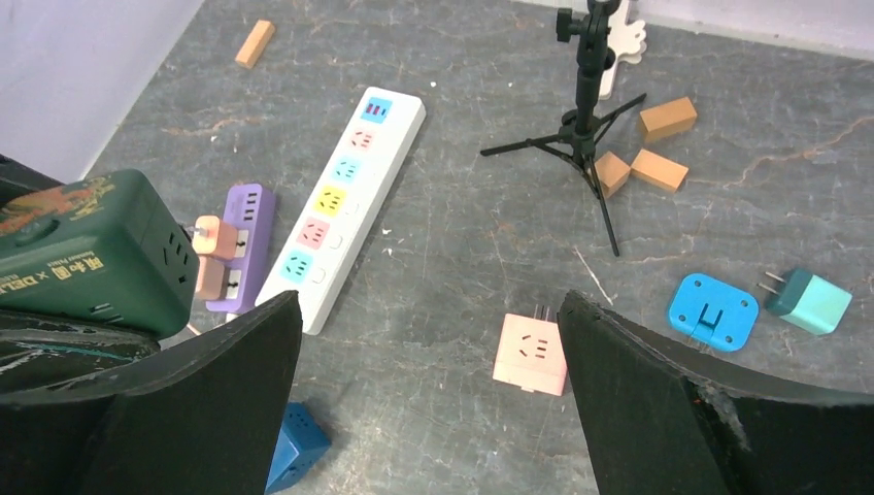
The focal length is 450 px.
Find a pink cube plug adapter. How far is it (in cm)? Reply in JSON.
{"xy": [531, 354], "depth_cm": 38.1}
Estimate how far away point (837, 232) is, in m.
0.405
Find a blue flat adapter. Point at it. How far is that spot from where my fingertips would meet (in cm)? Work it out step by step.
Where the fingertips would meet: at (430, 299), depth ≈ 15.0 cm
Blue flat adapter: at (711, 309), depth ≈ 39.6 cm
Forward = object depth − fingertip depth = 39.6 − 15.0 = 24.6 cm
Right of the fingertips ≈ 25.0 cm
Down from the fingertips ≈ 3.8 cm
Distance = √(forward² + right² + down²) = √(24.6² + 25.0² + 3.8²) = 35.3 cm
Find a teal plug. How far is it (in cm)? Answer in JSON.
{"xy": [814, 300], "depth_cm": 37.0}
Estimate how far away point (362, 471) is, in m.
0.442
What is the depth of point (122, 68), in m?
0.733
